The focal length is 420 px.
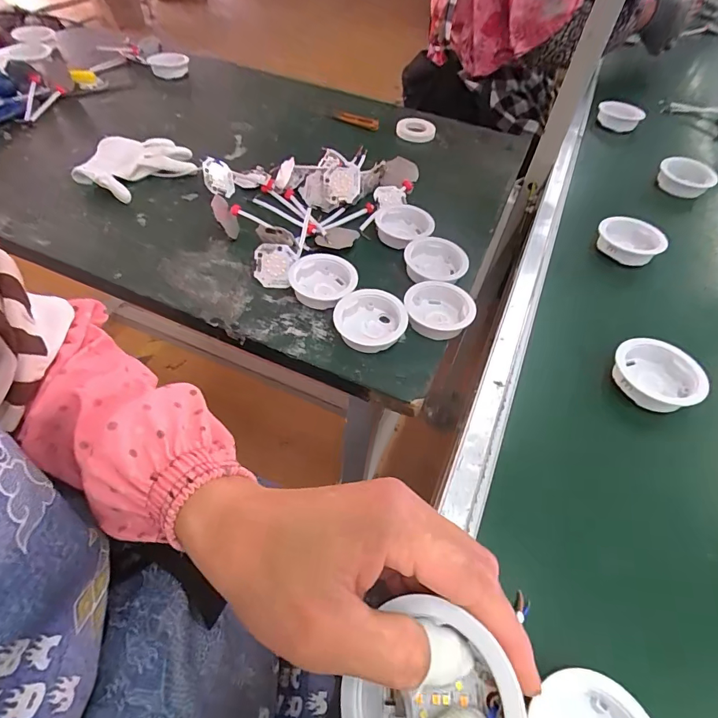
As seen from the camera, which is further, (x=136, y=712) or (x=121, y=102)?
(x=121, y=102)

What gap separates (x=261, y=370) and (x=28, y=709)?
0.47 meters

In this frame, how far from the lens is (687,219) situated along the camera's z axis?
665 millimetres

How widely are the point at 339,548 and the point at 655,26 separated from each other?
1.14 metres

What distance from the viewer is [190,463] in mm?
209

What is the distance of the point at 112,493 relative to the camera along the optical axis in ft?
0.70

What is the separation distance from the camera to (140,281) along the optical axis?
460mm

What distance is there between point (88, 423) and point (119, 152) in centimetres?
47.8

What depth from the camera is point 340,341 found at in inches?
16.95

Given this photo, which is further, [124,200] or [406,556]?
[124,200]

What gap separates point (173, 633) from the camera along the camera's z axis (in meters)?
0.29

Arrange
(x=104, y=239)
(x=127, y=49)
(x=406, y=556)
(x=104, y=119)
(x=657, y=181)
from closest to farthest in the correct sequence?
(x=406, y=556), (x=104, y=239), (x=657, y=181), (x=104, y=119), (x=127, y=49)

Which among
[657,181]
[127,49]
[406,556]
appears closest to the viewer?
[406,556]

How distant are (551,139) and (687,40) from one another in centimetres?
105.5

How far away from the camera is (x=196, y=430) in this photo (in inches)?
9.10

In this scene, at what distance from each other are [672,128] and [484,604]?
0.91 meters

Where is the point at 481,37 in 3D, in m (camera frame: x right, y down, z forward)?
(0.250, -0.659, 0.868)

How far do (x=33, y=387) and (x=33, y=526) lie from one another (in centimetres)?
9.7

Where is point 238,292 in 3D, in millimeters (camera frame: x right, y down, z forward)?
(-132, -73, 461)

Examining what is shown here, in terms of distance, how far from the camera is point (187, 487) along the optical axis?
0.20m

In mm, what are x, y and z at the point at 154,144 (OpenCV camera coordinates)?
(-286, -299, 588)

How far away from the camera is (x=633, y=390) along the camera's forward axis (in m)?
0.36

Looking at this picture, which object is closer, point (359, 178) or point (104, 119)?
point (359, 178)
